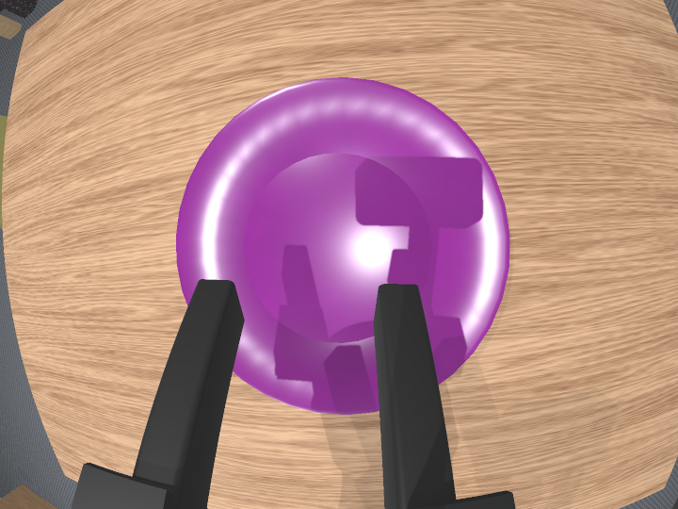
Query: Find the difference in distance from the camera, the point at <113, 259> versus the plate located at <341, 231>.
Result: 3.2 centimeters
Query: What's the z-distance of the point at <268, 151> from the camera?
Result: 19.7 centimeters
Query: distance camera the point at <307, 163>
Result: 19.9 centimeters
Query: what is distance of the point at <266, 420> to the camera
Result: 22.2 centimeters
